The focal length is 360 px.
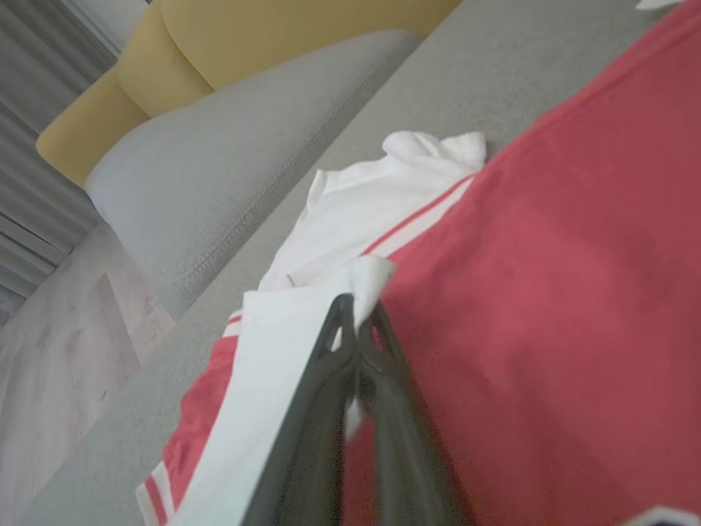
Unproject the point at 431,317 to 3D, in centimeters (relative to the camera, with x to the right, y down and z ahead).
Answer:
(2.4, 1.6, 10.3)

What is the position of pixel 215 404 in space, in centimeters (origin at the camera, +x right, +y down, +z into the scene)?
(-5.7, 6.0, 14.9)

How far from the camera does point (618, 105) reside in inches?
4.53

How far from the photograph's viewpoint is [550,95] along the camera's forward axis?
16.9 cm

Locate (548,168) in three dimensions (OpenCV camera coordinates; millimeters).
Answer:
(62, -30, 110)

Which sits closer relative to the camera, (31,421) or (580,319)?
(580,319)

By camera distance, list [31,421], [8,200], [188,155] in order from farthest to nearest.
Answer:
[8,200] > [31,421] > [188,155]

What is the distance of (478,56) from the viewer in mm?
239

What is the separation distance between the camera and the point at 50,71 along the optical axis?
258.5cm

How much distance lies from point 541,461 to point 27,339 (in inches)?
108.26

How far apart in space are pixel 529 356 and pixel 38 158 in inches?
141.02

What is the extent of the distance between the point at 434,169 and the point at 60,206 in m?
3.525

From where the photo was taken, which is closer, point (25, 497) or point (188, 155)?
point (188, 155)

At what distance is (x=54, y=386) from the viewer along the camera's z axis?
53.11 inches

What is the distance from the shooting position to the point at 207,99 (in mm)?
1097

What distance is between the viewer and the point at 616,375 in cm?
7.7

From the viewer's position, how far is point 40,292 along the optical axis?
8.532ft

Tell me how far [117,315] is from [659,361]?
169.1 centimetres

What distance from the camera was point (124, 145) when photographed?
5.573 ft

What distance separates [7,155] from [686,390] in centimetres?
363.4

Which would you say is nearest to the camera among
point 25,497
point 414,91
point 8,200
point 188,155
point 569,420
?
point 569,420

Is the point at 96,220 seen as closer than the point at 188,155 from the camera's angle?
No

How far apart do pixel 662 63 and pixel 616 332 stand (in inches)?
4.01
